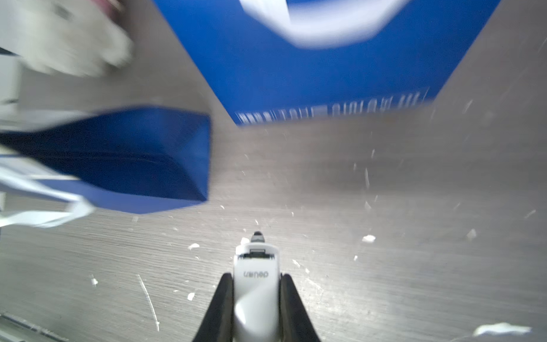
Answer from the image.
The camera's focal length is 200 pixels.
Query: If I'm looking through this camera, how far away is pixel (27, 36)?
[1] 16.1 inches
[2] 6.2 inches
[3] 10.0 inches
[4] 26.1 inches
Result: [3]
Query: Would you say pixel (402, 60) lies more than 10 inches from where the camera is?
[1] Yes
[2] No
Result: [2]
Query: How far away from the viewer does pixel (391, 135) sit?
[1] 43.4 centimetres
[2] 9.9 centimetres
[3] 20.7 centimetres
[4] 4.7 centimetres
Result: [3]
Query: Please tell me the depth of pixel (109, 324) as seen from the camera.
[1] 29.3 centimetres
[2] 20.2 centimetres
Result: [1]
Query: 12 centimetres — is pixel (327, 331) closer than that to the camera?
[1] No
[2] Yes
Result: [1]
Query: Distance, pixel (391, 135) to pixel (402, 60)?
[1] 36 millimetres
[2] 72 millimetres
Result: [2]
